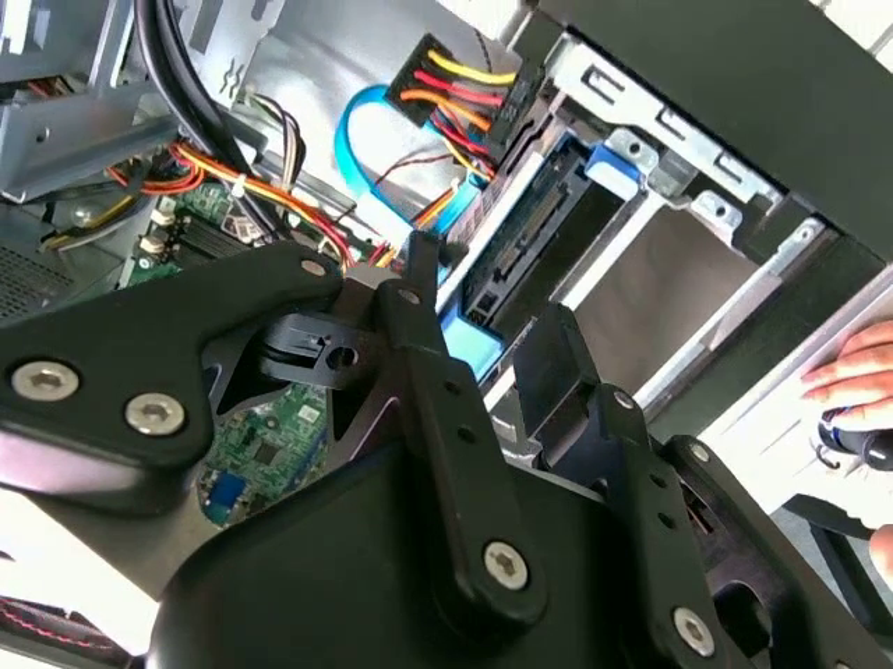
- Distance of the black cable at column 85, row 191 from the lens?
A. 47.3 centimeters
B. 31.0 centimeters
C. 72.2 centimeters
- B
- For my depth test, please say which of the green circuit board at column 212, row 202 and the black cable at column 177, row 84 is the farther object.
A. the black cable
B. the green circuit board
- B
